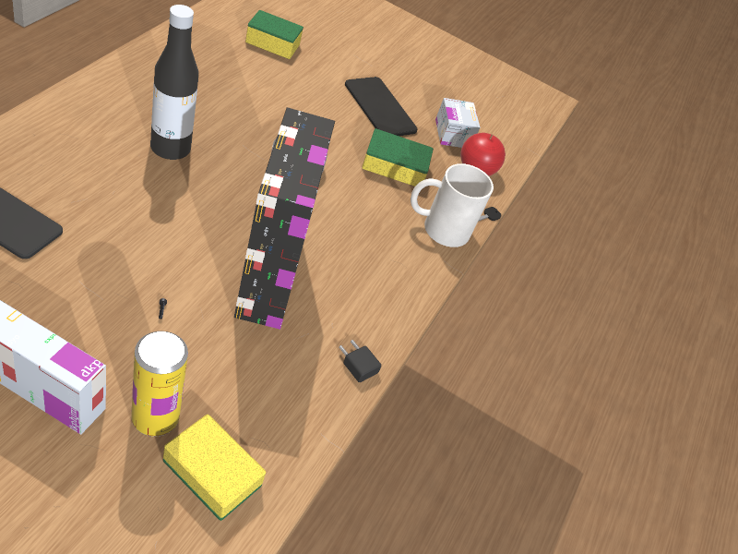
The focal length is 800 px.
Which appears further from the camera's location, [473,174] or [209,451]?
[473,174]

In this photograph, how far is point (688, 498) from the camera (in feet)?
6.839

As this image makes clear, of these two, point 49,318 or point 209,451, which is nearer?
point 209,451

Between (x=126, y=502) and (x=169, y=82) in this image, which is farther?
(x=169, y=82)

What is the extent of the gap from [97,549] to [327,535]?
1038 millimetres

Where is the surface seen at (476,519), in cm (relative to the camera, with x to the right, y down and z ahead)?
(25.5, 57.4, 189.3)

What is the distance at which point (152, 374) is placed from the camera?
80.0 cm

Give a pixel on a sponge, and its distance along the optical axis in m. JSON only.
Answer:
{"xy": [213, 466], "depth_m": 0.852}

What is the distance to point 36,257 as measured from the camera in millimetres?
1015

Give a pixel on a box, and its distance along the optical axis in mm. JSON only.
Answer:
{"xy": [282, 217], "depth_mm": 889}

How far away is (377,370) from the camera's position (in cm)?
101.8

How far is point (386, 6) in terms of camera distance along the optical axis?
5.380ft

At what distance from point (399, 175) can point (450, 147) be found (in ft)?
0.498

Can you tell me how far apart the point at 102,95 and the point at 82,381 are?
59.3cm

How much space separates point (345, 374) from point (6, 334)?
1.304 ft

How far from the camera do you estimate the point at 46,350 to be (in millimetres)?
832

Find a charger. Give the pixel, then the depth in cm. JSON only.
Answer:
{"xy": [361, 362], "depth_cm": 100.7}

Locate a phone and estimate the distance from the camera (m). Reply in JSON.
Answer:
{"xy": [380, 106], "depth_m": 1.394}

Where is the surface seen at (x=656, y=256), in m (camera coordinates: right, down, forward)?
(0.974, -0.070, 2.707)

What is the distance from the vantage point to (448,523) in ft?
6.132

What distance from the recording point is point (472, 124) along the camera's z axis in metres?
1.357
